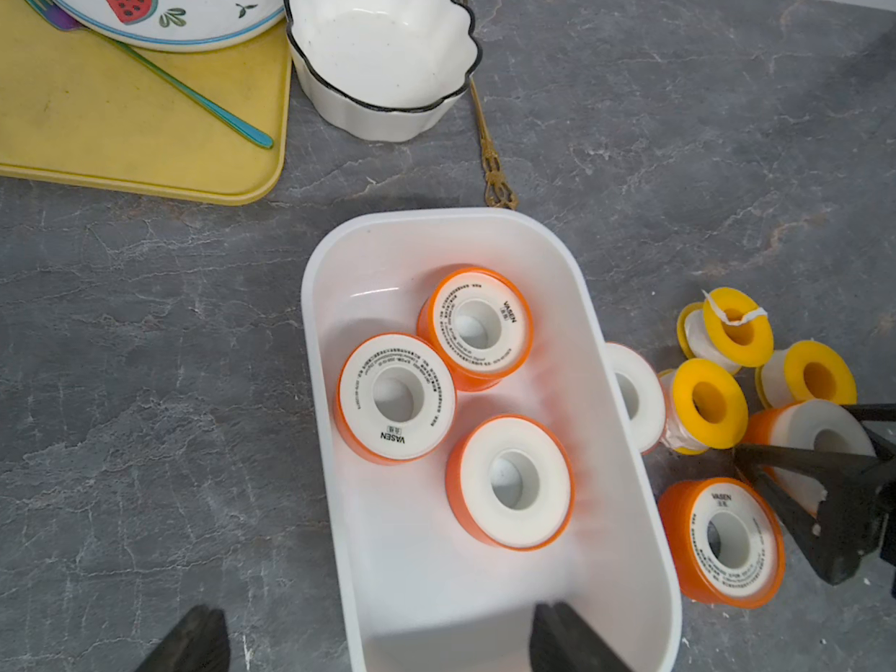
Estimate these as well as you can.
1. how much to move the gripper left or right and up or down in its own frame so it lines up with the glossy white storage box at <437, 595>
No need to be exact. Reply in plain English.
To center the glossy white storage box at <437, 595> on the tool axis, the gripper moves 3 cm to the right and 15 cm down.
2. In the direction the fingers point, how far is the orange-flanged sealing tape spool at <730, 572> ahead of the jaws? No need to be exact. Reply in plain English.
Still 14 cm.
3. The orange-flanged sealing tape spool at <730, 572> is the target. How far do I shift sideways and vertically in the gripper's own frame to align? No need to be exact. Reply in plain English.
It's 21 cm to the right and 16 cm down in the gripper's frame.
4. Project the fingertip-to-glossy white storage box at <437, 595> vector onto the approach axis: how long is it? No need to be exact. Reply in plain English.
12 cm from the fingertips.
